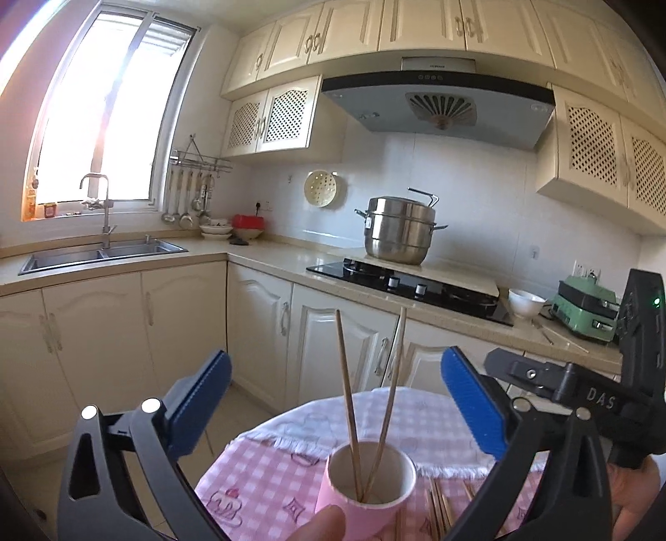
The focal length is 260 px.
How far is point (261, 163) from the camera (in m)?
1.600
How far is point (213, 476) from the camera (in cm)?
21.3
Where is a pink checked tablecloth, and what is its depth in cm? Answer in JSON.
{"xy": [258, 483], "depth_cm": 22.3}
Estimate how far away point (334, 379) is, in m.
0.911
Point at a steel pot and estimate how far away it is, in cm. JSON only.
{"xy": [400, 228], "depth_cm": 92.6}
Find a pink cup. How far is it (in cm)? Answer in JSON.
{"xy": [366, 495], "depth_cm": 17.8}
